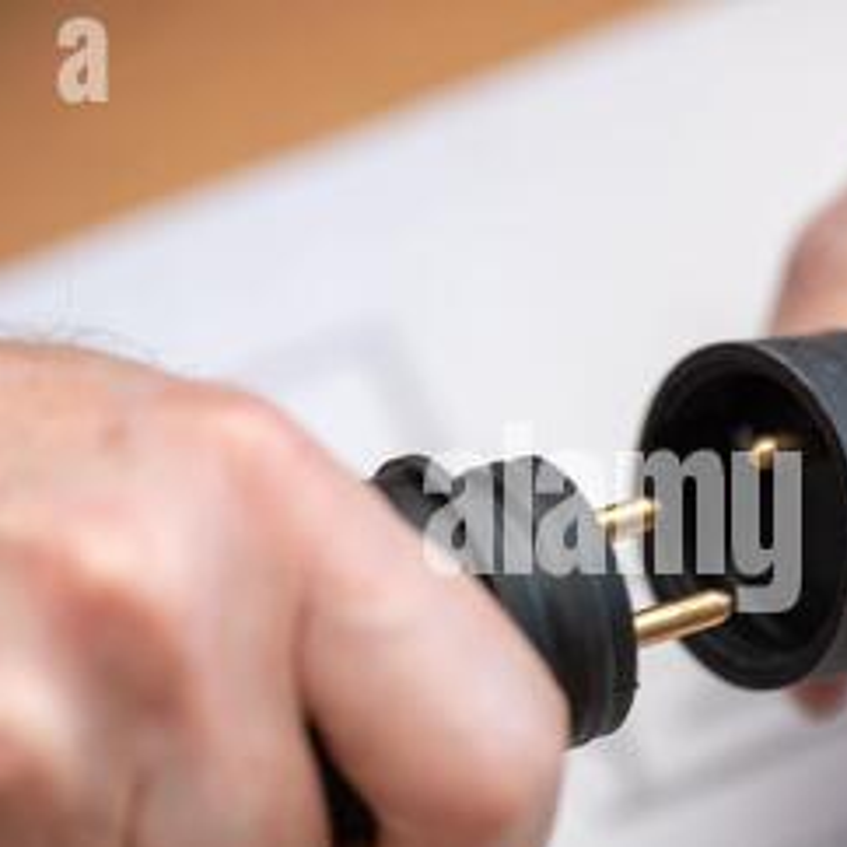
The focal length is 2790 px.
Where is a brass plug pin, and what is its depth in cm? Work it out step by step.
Position in the image: (684, 617)
Endpoints: (638, 631), (733, 603)
Size in pixels = √((733 − 638)² + (631 − 603)²) = 99 px
Actual size ≈ 1.2 cm
Depth = focal length × actual size / size in pixels = 2790 × 1.2 / 99 = 33.8 cm
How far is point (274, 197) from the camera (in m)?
0.50
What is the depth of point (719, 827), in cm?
42.1
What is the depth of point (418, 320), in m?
0.48
